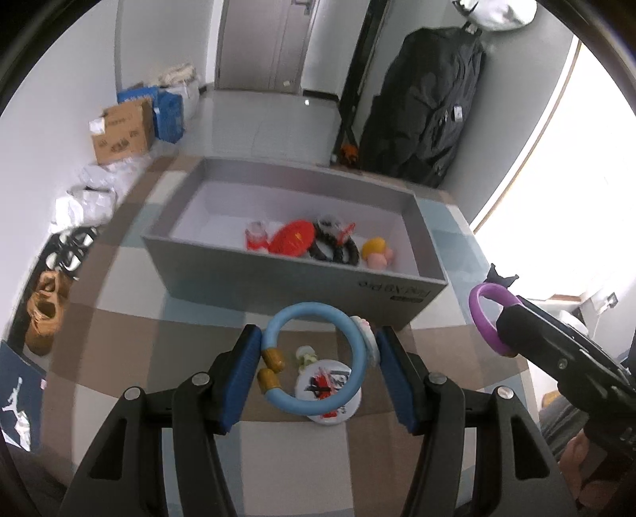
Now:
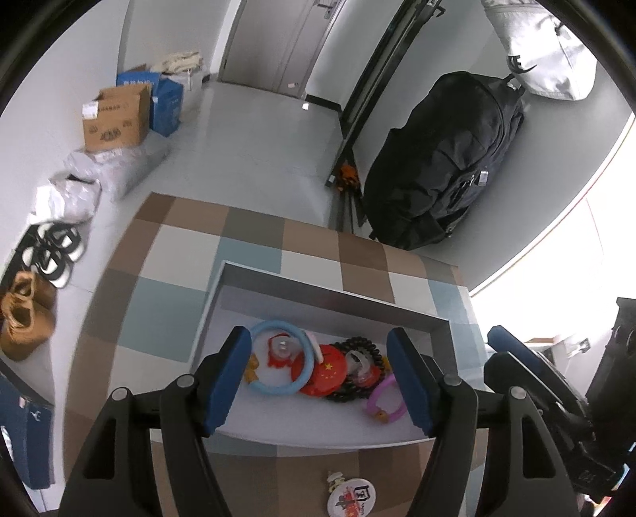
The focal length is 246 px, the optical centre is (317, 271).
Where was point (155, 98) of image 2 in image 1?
[157, 109]
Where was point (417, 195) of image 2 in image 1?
[401, 141]
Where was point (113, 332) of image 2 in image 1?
[120, 239]
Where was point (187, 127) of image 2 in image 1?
[192, 133]
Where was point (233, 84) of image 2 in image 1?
[230, 91]
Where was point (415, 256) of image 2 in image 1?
[396, 180]
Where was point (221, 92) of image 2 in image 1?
[220, 99]
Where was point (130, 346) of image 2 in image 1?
[131, 246]
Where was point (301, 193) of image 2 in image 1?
hidden
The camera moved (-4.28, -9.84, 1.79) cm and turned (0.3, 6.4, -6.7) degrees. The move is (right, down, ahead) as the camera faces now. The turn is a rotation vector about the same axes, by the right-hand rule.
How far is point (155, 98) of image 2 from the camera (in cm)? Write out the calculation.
Same point in image 1: (157, 109)
Lens distortion: too large to triangulate
Depth by eye: about 67.4 cm
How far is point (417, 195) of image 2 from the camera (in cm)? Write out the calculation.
Same point in image 1: (401, 141)
Lens distortion: too large to triangulate
Depth by eye: about 43.9 cm
